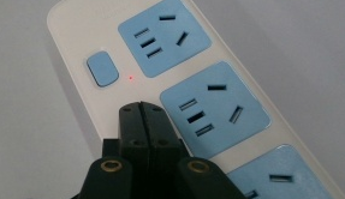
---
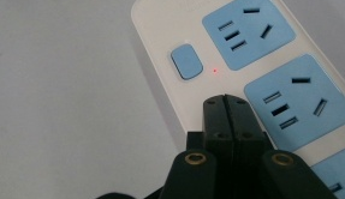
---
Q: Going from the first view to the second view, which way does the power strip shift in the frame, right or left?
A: Right.
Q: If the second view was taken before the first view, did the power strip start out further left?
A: No.
